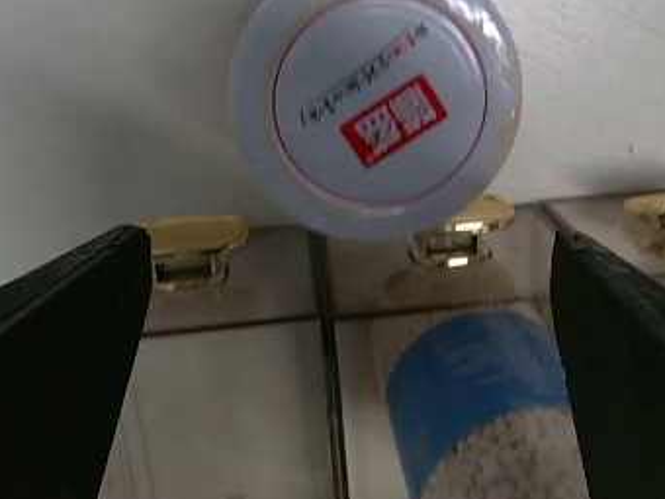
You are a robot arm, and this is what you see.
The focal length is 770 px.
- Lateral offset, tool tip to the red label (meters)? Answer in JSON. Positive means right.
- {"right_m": 0.010}
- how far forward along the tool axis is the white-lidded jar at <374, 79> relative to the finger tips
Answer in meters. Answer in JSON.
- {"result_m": 0.031}
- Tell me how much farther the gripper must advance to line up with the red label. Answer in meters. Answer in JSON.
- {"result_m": 0.027}
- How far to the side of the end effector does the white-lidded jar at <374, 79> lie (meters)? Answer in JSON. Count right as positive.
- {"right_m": 0.005}
